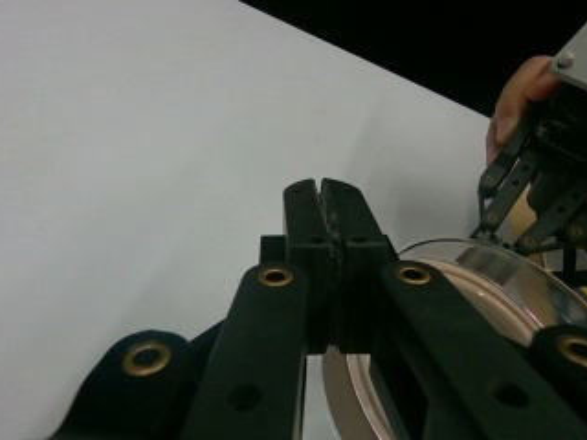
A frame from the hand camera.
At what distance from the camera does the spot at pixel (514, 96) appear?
22.2 centimetres, roughly.
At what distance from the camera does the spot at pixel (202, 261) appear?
22.5 centimetres, roughly.
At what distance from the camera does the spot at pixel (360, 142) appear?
36.5 centimetres, roughly.
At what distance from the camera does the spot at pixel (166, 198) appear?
24.6 centimetres, roughly.
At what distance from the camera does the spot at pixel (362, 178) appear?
32.7 centimetres, roughly.
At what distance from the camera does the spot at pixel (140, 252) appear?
21.5 centimetres, roughly.
